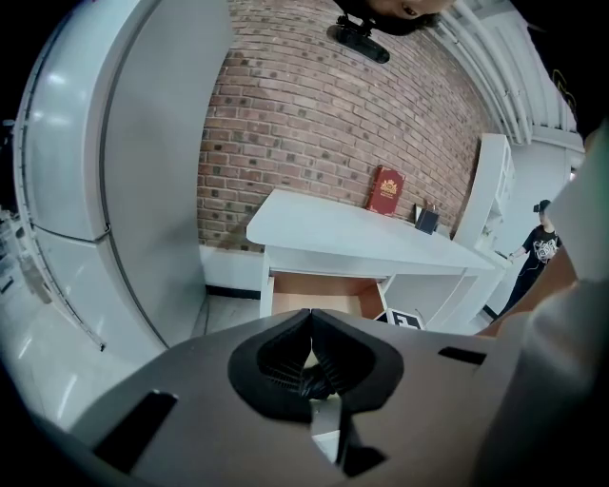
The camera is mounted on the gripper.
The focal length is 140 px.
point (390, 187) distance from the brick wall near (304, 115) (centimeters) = 61
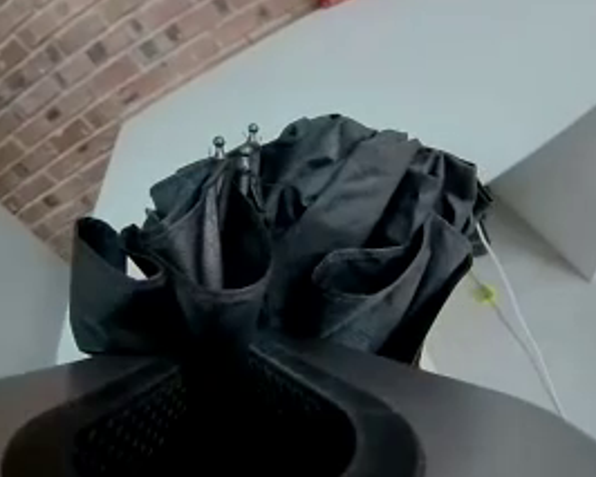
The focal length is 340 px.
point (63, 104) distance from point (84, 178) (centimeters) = 21
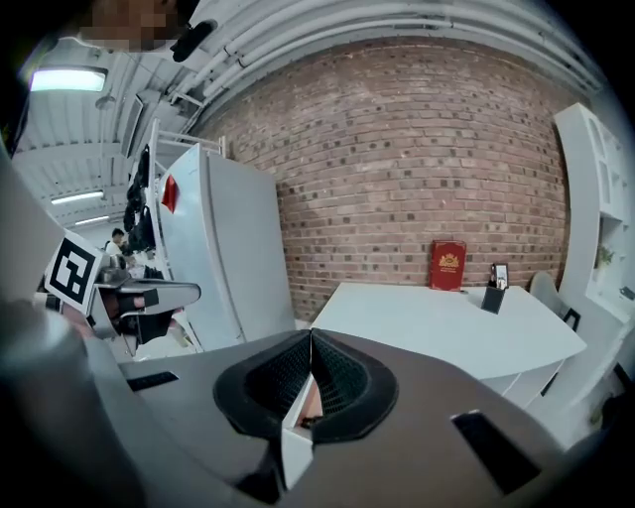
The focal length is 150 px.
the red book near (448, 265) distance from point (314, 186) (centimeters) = 90
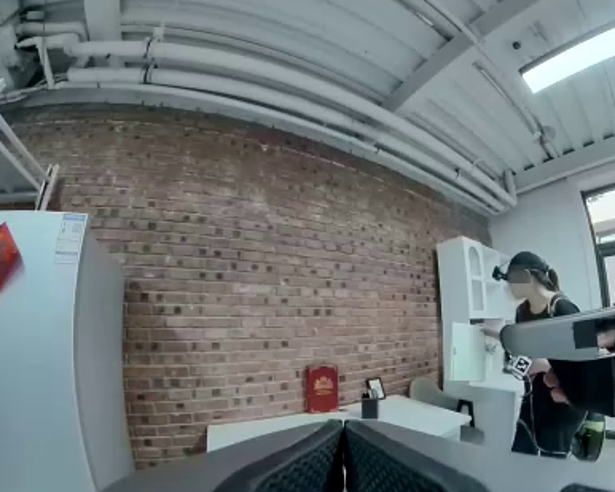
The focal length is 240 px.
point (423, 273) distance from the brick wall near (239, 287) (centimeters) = 142
